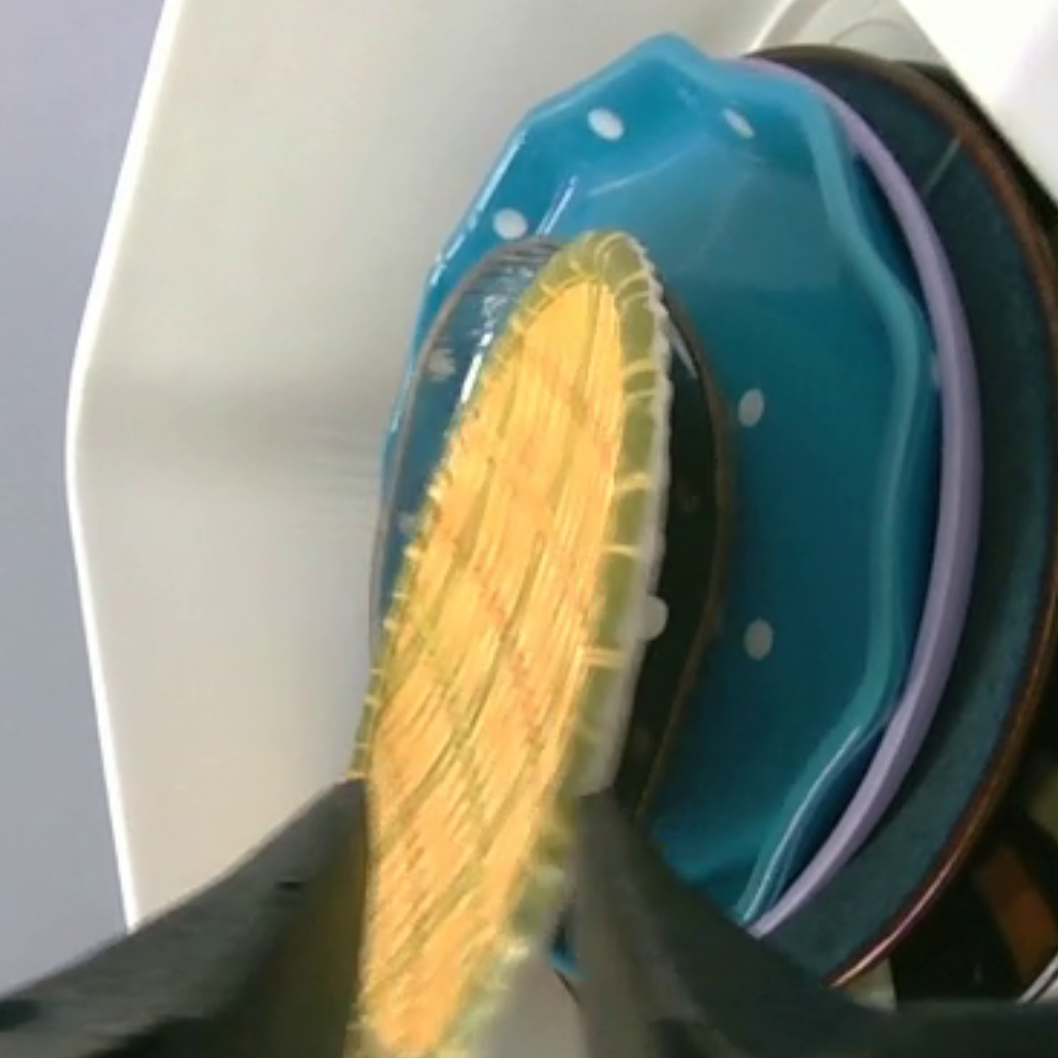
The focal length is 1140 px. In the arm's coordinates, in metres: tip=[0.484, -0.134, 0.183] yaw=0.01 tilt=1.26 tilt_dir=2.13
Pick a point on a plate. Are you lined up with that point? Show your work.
Plate: pixel (678, 148)
Spot straight below the gripper: (833, 804)
Offset right in the picture ~ -0.041 m
Offset up in the picture ~ 0.132 m
Picture right, in the arm's axes = (cos(yaw), sin(yaw)) = (cos(0.01), sin(0.01)) = (1.000, 0.010)
Picture up, in the arm's axes = (-sin(yaw), cos(yaw)) = (-0.010, 1.000)
Move = offset right * picture right + offset up * picture up = -0.041 * (1.000, 0.010) + 0.132 * (-0.010, 1.000) = (-0.042, 0.132) m
Goal = tip + move = (0.484, -0.134) + (-0.042, 0.132) = (0.442, -0.002) m
Distance to move = sqrt((-0.042)**2 + 0.132**2) = 0.139 m
Lined up (within 0.02 m)? 0.139 >= 0.02, so no
